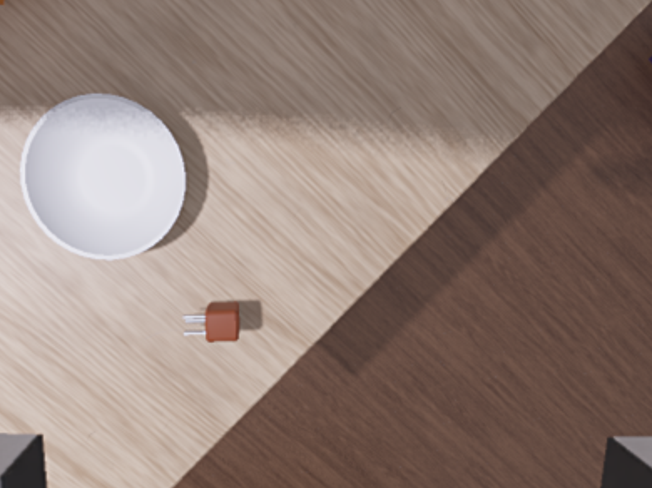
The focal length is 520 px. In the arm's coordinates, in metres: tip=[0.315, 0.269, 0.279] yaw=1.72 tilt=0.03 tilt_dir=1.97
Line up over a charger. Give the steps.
Charger: pixel (218, 321)
Going straight down, the gripper lands at: (271, 252)
Offset right in the picture ~ -0.039 m
Offset up in the picture ~ -0.046 m
Picture right, in the arm's axes = (cos(yaw), sin(yaw)) = (cos(1.72), sin(1.72)) = (-0.149, 0.989)
Picture up, in the arm's axes = (-sin(yaw), cos(yaw)) = (-0.989, -0.149)
Move = offset right * picture right + offset up * picture up = -0.039 * (-0.149, 0.989) + (-0.046) * (-0.989, -0.149) = (0.051, -0.032) m
New position = tip + move = (0.315, 0.269) + (0.051, -0.032) = (0.366, 0.237) m
Length of the move = sqrt(0.051**2 + (-0.032)**2) = 0.060 m
Lined up to begin with (within 0.02 m)? 0.060 >= 0.02, so no
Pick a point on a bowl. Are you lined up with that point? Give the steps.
Bowl: pixel (102, 176)
Going straight down, the gripper lands at: (271, 252)
Offset right in the picture ~ -0.125 m
Offset up in the picture ~ 0.058 m
Picture right, in the arm's axes = (cos(yaw), sin(yaw)) = (cos(1.72), sin(1.72)) = (-0.149, 0.989)
Picture up, in the arm's axes = (-sin(yaw), cos(yaw)) = (-0.989, -0.149)
Move = offset right * picture right + offset up * picture up = -0.125 * (-0.149, 0.989) + 0.058 * (-0.989, -0.149) = (-0.039, -0.132) m
New position = tip + move = (0.315, 0.269) + (-0.039, -0.132) = (0.276, 0.137) m
Length of the move = sqrt((-0.039)**2 + (-0.132)**2) = 0.138 m
Lined up (within 0.02 m)? 0.138 >= 0.02, so no
